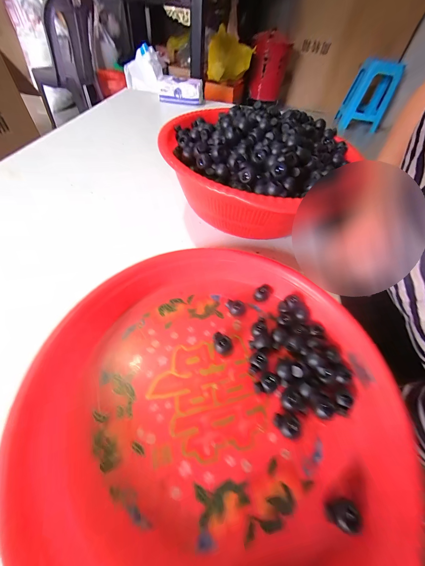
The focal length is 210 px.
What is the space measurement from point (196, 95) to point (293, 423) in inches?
28.93

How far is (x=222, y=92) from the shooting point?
191.1 cm

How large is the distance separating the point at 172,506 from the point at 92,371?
10.3cm

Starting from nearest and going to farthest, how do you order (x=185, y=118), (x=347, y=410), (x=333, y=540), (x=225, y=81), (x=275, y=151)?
1. (x=333, y=540)
2. (x=347, y=410)
3. (x=275, y=151)
4. (x=185, y=118)
5. (x=225, y=81)

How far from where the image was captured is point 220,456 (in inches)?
5.63

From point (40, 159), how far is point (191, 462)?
555 millimetres

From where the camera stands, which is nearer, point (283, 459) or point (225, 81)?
point (283, 459)

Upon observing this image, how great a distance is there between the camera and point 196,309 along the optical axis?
0.691 ft

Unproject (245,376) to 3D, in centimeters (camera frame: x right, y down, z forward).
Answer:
(2.6, 7.6, 17.3)

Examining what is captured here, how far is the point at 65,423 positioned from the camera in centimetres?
14.5

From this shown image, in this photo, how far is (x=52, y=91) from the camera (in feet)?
5.24

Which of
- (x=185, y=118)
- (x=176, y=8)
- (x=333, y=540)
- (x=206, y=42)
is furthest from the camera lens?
(x=206, y=42)

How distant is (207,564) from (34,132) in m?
2.38

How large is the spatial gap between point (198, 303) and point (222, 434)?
110 mm

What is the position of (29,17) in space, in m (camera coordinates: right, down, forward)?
(-1.276, -1.850, 1.483)

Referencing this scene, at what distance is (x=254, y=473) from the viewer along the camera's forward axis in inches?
5.53

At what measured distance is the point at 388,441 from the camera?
14.6 cm

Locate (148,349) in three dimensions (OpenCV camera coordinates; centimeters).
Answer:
(-5.5, 5.7, 18.3)

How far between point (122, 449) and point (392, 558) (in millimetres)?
160

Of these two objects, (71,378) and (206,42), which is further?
(206,42)

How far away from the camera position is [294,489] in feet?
0.45

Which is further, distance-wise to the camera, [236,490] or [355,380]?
[355,380]

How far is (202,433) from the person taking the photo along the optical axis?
15.0 centimetres
